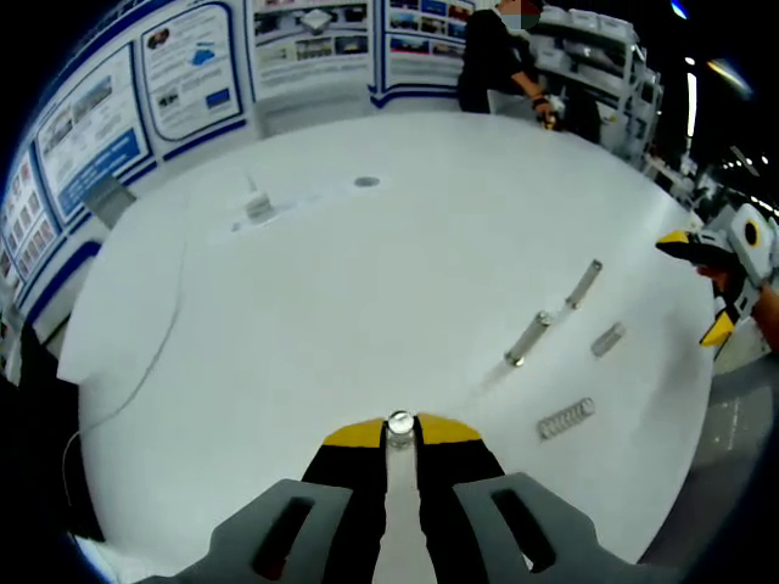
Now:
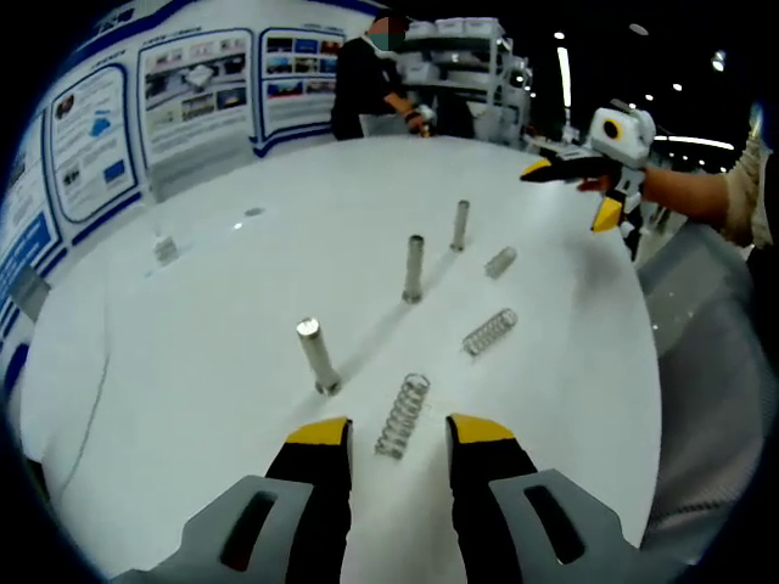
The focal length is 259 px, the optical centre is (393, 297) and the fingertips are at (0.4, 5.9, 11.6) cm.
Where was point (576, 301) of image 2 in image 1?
[652, 402]
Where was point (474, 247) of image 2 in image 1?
[587, 306]
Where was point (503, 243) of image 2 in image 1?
[615, 316]
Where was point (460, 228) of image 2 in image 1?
[583, 288]
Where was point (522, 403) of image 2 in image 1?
[567, 483]
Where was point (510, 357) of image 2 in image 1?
[574, 447]
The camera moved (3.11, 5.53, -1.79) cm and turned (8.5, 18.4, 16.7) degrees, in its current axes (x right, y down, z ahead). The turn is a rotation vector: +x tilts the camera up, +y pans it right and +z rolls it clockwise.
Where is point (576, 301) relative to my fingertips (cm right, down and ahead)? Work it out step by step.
In image 1: (652, 402)
Lens distortion: too large to triangulate
Depth by eye ≈ 22.5 cm
Right of the camera ≈ 19.3 cm
Down from the camera ≈ 0.4 cm
Offset = (right, down, depth) - fingertips = (19.3, 0.4, 22.5) - (0.4, 5.9, 11.6) = (18.9, -5.5, 10.9) cm
Between the fingers? no
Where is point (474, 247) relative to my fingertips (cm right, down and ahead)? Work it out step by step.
In image 1: (587, 306)
Lens distortion: too large to triangulate
Depth by eye ≈ 29.3 cm
Right of the camera ≈ 9.5 cm
Down from the camera ≈ -6.0 cm
Offset = (right, down, depth) - fingertips = (9.5, -6.0, 29.3) - (0.4, 5.9, 11.6) = (9.1, -11.9, 17.7) cm
Between the fingers? no
